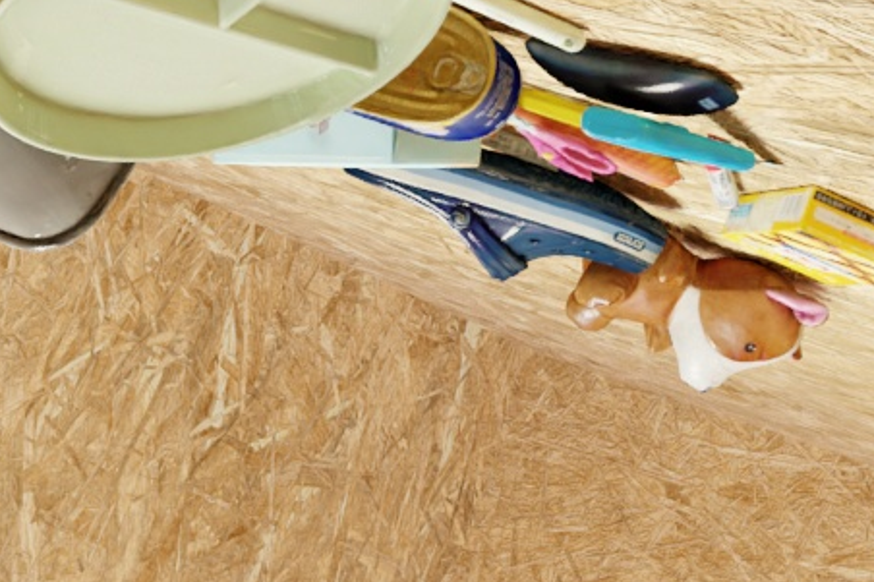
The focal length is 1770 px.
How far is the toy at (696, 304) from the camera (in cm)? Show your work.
Edges: (594, 263), (779, 361)
Real size ≈ 16.8 cm
Apparent size = √((779 - 594)² + (361 - 263)²) = 209 px
Depth = focal length · real size / apparent size = 1770 · 16.8 / 209 = 142.3 cm
